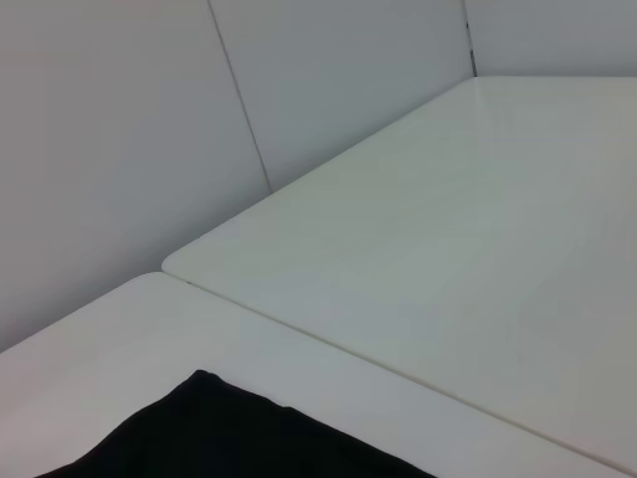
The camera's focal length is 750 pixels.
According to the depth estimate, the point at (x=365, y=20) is 100.4 cm from the camera.
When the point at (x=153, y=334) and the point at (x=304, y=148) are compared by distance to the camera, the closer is the point at (x=153, y=334).
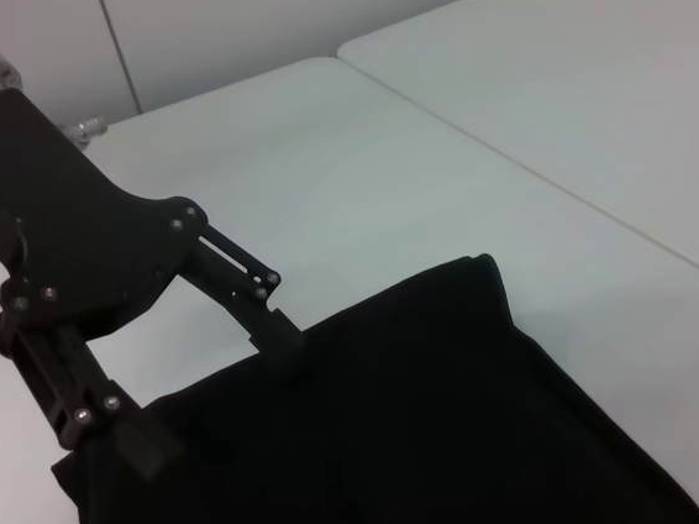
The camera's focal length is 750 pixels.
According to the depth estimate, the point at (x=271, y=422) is 37.2 cm from the camera.
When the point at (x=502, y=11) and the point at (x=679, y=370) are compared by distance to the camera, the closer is the point at (x=679, y=370).
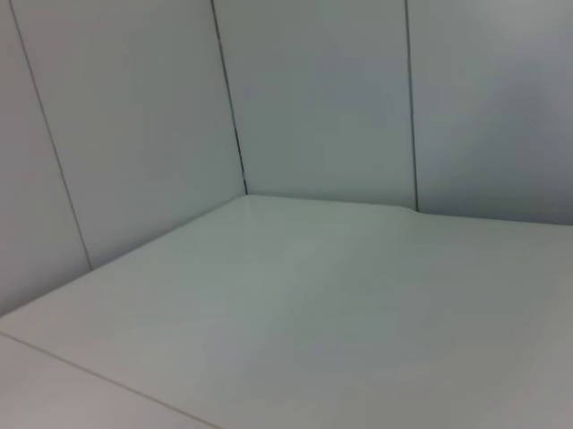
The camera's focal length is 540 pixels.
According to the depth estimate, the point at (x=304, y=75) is 100.6 cm from the camera.
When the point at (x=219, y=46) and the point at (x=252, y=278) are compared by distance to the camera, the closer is the point at (x=252, y=278).
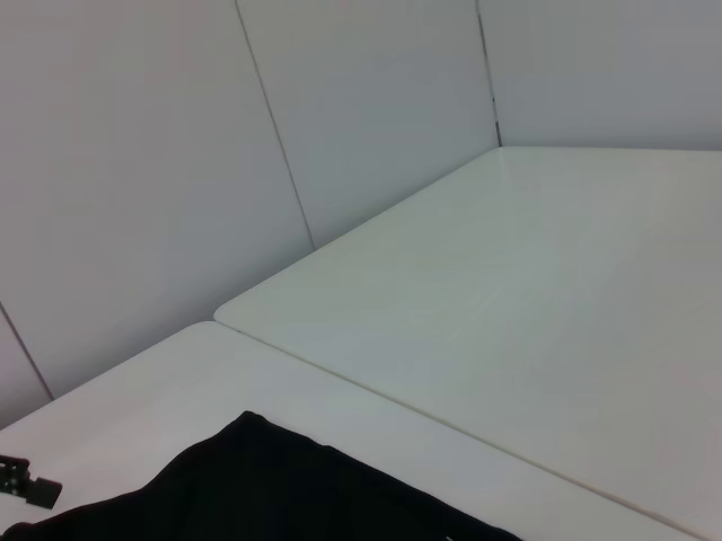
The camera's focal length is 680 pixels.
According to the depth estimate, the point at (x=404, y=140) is 103.9 cm from the camera.
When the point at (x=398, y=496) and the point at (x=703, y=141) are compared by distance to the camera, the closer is the point at (x=398, y=496).
